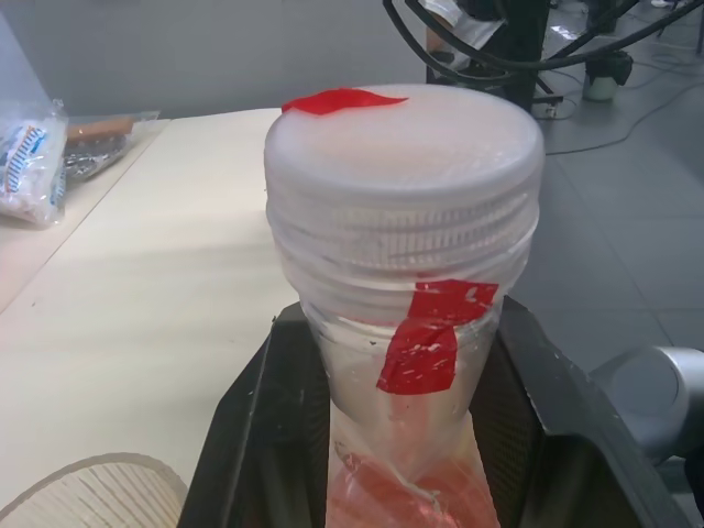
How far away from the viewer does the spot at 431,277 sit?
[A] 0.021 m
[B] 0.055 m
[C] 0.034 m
B
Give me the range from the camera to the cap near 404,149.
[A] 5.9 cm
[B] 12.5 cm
A
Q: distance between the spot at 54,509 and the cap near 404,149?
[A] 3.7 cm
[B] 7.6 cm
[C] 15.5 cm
C
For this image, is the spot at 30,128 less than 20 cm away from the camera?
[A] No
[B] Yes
A
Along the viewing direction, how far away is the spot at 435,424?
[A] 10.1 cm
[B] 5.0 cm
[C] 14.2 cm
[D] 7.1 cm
D
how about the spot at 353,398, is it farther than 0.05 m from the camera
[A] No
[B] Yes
B
